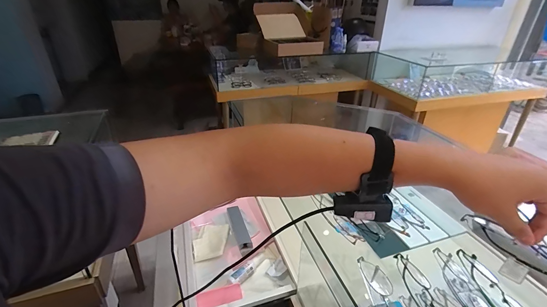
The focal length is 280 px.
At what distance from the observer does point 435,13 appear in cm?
205.9

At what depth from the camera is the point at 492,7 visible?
211.4 cm

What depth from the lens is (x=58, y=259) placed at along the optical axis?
0.729ft

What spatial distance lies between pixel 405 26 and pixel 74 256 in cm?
241.8

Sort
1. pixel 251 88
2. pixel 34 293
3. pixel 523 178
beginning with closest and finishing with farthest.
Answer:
1. pixel 523 178
2. pixel 34 293
3. pixel 251 88

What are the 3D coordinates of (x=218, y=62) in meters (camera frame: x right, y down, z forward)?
(-0.425, -0.700, 2.167)

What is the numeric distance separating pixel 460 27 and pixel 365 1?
2.382 feet

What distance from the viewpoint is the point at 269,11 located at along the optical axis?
2099 millimetres

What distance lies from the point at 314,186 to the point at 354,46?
6.547 ft

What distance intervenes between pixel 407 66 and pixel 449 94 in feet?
1.501

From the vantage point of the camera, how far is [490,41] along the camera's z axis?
83.38 inches

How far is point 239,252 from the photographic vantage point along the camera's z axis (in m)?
0.763

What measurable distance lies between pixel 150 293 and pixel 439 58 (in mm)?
2217

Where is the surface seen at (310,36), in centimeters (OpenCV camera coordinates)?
(28.6, -90.8, 218.0)

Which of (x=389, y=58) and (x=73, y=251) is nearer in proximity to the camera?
(x=73, y=251)

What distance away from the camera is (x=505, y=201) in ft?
0.995

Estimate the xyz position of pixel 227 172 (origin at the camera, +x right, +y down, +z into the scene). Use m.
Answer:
(-0.047, 0.020, 0.289)

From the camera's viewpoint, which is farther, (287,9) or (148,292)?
(287,9)

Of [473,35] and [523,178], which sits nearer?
[523,178]

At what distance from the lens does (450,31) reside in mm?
2121

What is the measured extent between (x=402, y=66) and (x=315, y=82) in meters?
0.736

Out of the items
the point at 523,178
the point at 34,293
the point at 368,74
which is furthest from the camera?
the point at 368,74

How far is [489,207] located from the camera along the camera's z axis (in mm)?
310
